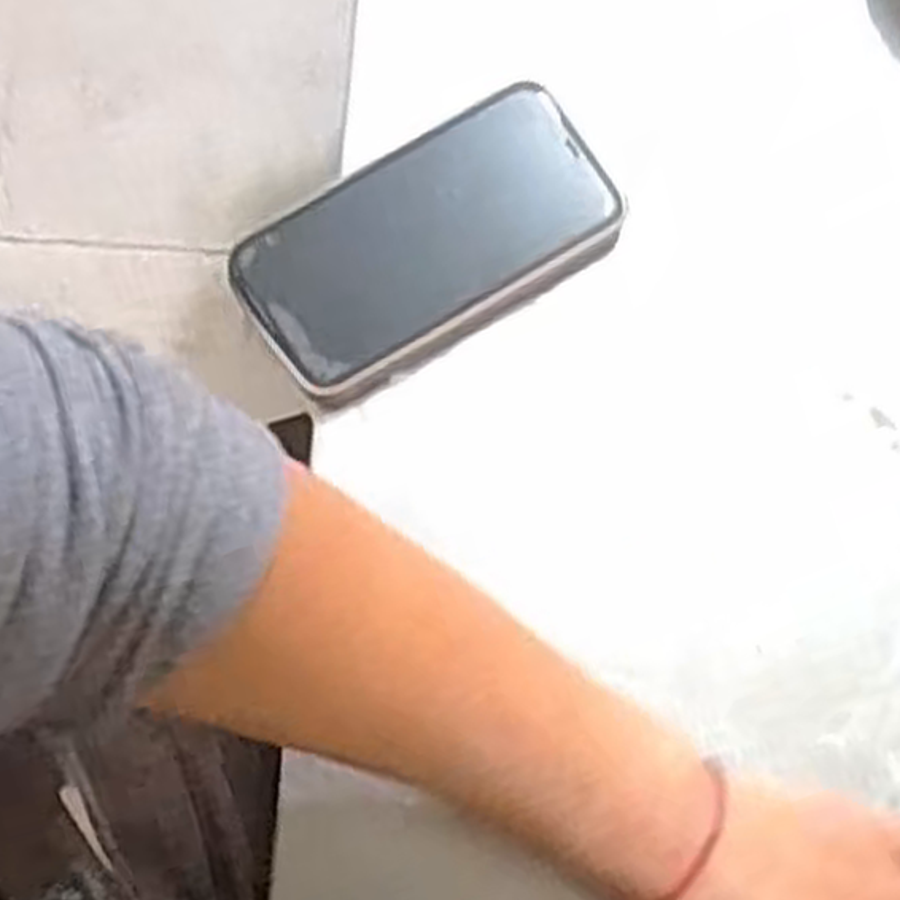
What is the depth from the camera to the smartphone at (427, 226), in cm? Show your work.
Edge pixels: (265, 341), (591, 150)
Real size across the line of sight ≈ 15.0 cm
Size in the image = √((591 − 265)² + (341 − 150)²) = 378 px
Focal length ≈ 1270 px
Depth = focal length × real size ÷ size in the image = 1270 × 15.0 ÷ 378 = 50.4 cm
